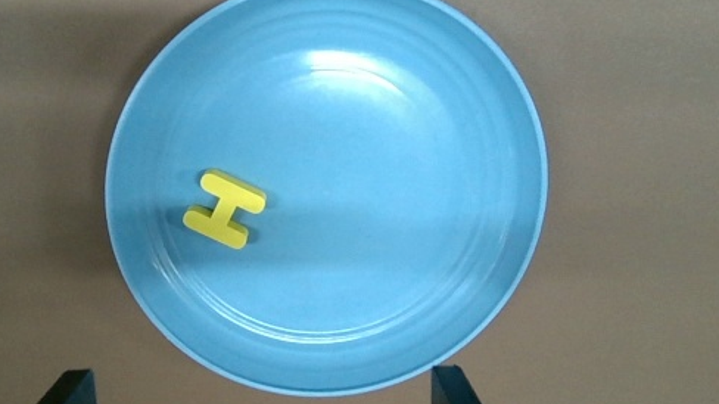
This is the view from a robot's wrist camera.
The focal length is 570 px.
vertical offset of the blue plate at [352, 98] from the tool axis in the gripper frame? No need to be exact. -> 8 cm up
do i go right to grab the blue plate? -> yes
How far should the end effector advance along its axis to be level with the blue plate? No need to be exact. -> around 11 cm
